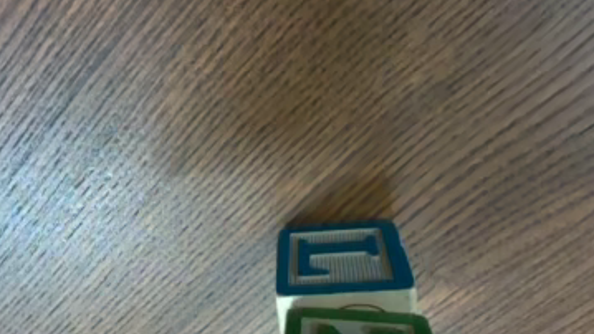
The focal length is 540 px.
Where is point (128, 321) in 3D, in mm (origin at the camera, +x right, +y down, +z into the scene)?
(-49, 45, 152)

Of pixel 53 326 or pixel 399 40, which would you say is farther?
pixel 53 326

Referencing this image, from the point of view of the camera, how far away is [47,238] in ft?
0.463

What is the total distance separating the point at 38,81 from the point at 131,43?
0.98 inches

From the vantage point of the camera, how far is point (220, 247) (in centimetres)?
14.2

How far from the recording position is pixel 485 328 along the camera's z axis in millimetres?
152

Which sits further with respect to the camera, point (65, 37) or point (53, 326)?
point (53, 326)

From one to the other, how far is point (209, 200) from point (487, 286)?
0.079 meters

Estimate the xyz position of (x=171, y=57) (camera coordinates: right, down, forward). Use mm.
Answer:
(-29, -25, 123)

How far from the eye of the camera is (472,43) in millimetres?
122

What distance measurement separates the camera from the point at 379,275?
0.116 metres

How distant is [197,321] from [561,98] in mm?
110

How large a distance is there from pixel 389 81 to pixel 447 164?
0.026 m

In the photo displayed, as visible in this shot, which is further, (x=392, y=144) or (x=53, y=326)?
(x=53, y=326)

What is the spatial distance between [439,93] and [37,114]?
95mm

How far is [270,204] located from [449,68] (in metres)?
0.053

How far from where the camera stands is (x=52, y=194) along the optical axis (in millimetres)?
136

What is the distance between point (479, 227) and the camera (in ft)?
0.458

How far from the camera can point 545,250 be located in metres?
0.142

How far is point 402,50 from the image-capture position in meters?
0.123

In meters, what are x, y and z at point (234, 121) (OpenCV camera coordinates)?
(-0.015, -0.011, 0.129)
